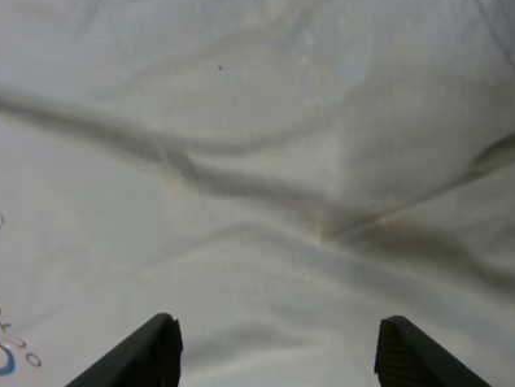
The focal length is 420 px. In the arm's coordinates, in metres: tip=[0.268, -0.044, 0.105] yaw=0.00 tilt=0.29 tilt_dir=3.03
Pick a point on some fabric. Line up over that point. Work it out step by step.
Fabric: at (274, 144)
Spot straight below the gripper: (349, 166)
Offset right in the picture ≈ -0.036 m
Offset up in the picture ≈ 0.008 m
Picture right, in the arm's axes = (cos(yaw), sin(yaw)) = (cos(0.00), sin(0.00)) = (1.000, 0.000)
Picture up, in the arm's axes = (-sin(yaw), cos(yaw)) = (0.000, 1.000)
Move = offset right · picture right + offset up · picture up = -0.036 · (1.000, 0.000) + 0.008 · (0.000, 1.000) = (-0.036, 0.008) m
Target = tip + move = (0.268, -0.044) + (-0.036, 0.008) = (0.232, -0.036) m
Distance to move = √((-0.036)² + 0.008²) = 0.037 m
Lined up before moving (within 0.02 m)? 0.037 ≥ 0.02, so no
